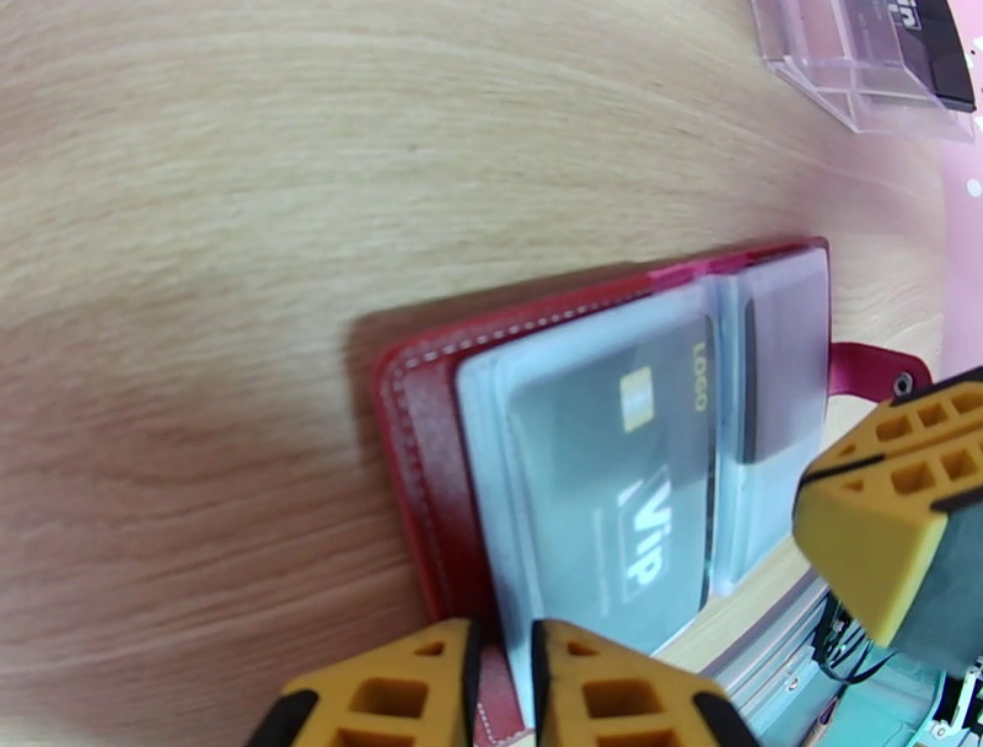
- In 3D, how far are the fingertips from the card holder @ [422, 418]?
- 4.7 centimeters away.
